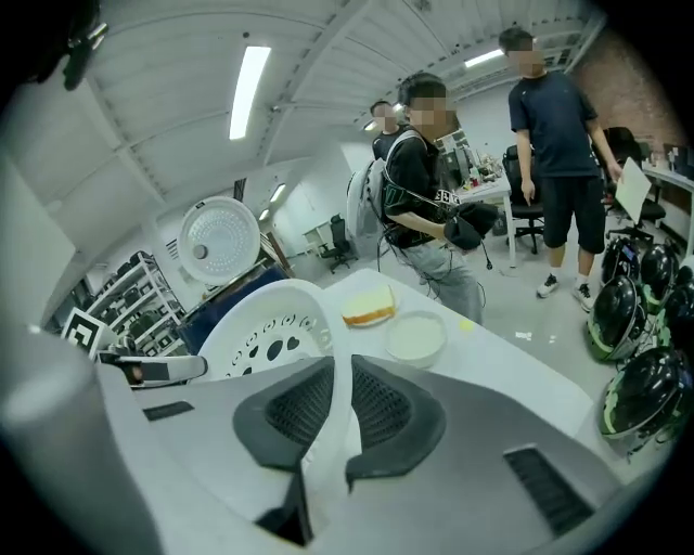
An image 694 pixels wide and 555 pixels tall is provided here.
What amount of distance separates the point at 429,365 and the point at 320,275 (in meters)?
3.409

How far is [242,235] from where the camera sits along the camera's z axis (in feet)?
1.462

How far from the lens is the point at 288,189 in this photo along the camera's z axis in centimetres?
423.0

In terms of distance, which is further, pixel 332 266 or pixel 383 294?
pixel 332 266

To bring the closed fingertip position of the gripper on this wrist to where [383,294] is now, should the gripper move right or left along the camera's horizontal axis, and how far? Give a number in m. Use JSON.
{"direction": "right", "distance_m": 0.101}

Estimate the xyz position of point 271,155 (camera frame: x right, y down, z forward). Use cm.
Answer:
(-146.8, -241.2, 273.2)

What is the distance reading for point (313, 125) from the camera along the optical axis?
2.375m

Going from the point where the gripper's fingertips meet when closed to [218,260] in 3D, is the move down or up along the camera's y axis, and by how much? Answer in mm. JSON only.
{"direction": "up", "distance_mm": 95}

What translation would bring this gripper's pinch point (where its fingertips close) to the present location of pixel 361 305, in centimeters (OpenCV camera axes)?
(4.9, 2.1, 28.1)

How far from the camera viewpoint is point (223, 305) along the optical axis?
0.220 meters

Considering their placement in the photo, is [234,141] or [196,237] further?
[234,141]

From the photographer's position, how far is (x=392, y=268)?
2.409 metres

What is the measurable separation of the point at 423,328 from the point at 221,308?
31.4 centimetres

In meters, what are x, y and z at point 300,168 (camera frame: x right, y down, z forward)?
(-1.091, -2.677, 3.648)

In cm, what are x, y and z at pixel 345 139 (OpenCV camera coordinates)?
(2.5, -278.1, 280.6)

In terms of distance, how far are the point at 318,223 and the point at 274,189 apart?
1.767 metres

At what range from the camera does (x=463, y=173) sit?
154.1cm

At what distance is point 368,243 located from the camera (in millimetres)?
3074

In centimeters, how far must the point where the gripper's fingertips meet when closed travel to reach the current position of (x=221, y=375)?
15.7

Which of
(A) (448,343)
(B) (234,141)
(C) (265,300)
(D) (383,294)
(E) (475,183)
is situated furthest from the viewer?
(B) (234,141)

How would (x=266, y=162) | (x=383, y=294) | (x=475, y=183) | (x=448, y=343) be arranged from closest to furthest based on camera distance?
1. (x=448, y=343)
2. (x=383, y=294)
3. (x=475, y=183)
4. (x=266, y=162)

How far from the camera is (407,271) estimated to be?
2132mm

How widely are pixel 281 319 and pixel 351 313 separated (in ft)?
0.715

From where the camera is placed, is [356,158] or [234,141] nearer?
[234,141]

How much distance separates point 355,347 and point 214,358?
24.2cm

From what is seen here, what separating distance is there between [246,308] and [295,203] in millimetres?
4857

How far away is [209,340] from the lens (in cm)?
15.7
